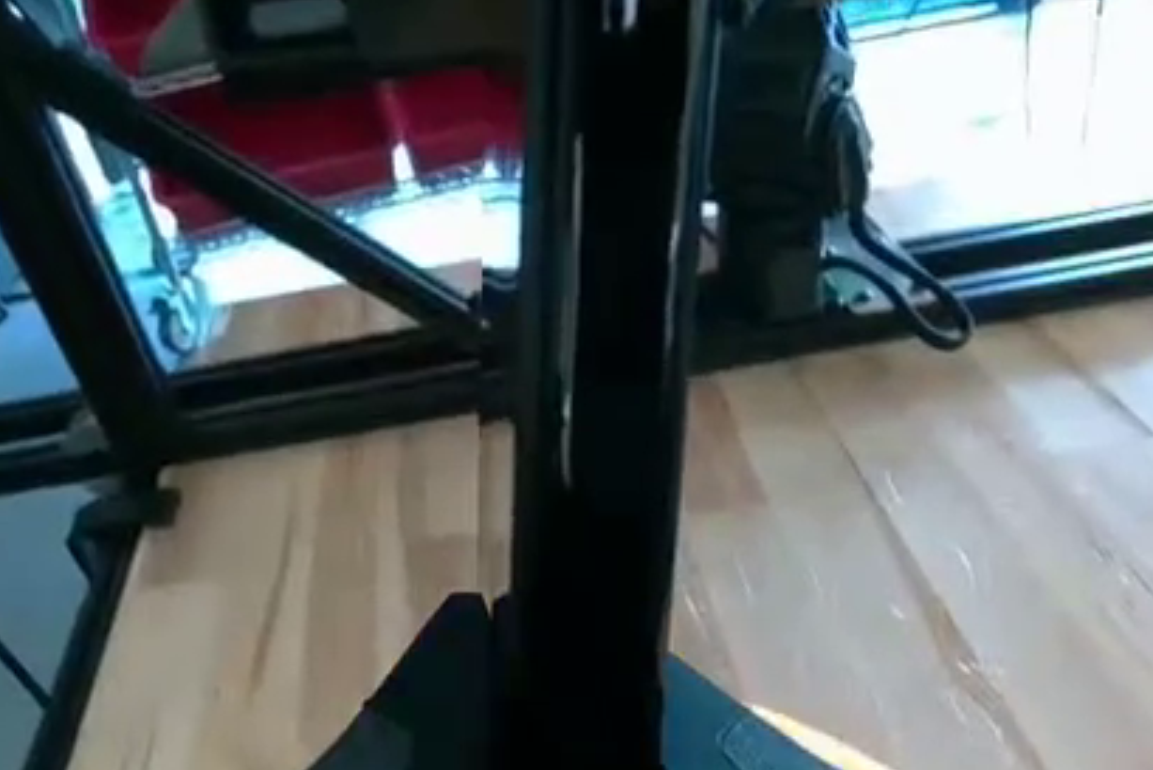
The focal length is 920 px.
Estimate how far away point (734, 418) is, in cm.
47.9
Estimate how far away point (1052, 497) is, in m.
0.40
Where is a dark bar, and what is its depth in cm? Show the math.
Location: (54, 252)
Edges: (5, 228), (80, 190)
Span in the image = √((80 − 5)² + (228 − 190)²) = 84 px
Real span ≈ 4.0 cm
Depth = focal length × real span ÷ span in the image = 920 × 4.0 ÷ 84 = 43.8 cm
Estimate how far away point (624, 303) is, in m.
0.07
